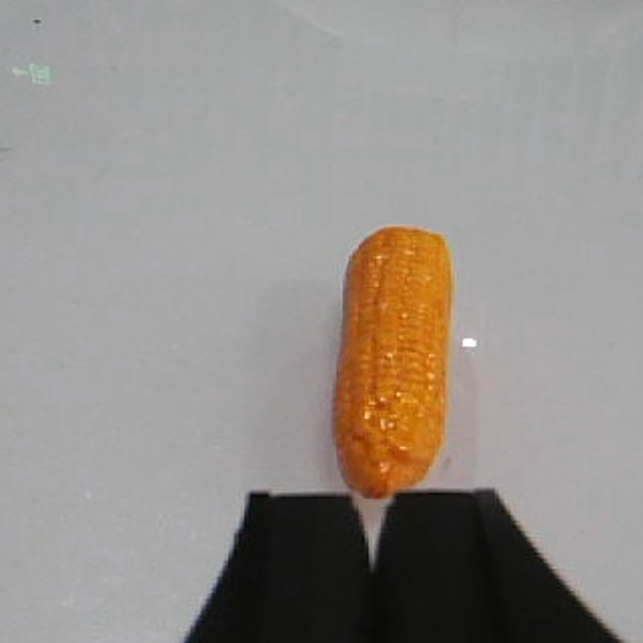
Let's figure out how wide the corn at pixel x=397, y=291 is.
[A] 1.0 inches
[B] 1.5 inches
[B]
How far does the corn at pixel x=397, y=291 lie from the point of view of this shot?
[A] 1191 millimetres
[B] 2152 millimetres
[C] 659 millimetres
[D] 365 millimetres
[D]
